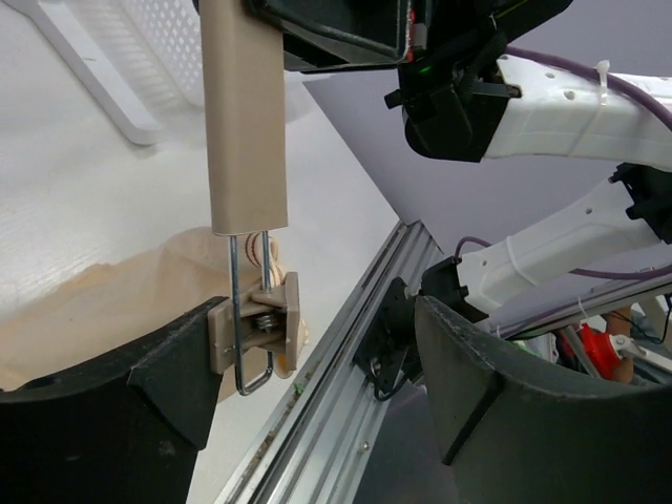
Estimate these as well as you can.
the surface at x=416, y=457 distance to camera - 53 cm.
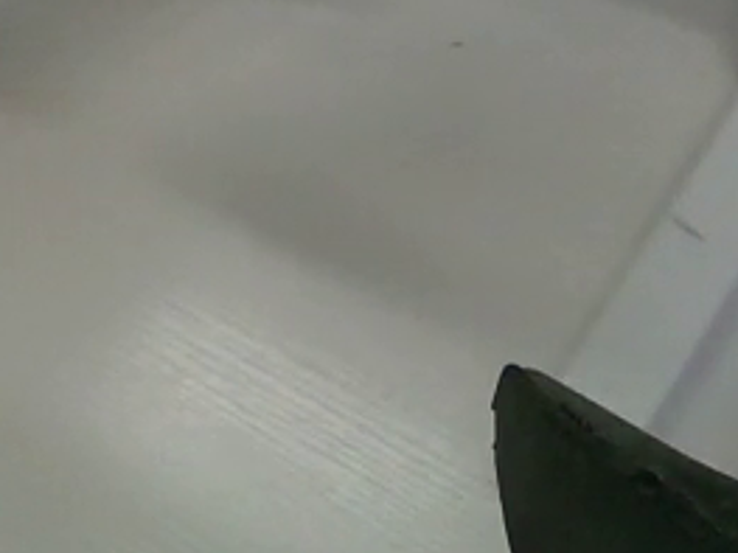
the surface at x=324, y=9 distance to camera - 44 cm.
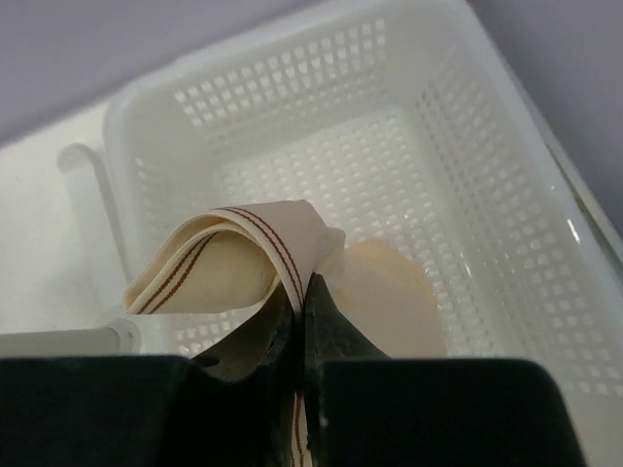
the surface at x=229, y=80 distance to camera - 31 cm.
